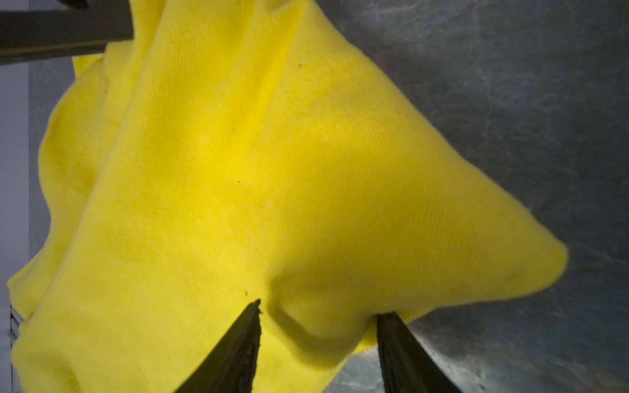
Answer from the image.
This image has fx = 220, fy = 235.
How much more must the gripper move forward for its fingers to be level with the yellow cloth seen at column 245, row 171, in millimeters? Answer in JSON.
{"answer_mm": 33}
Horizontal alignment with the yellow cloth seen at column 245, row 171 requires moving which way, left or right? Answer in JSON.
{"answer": "left"}
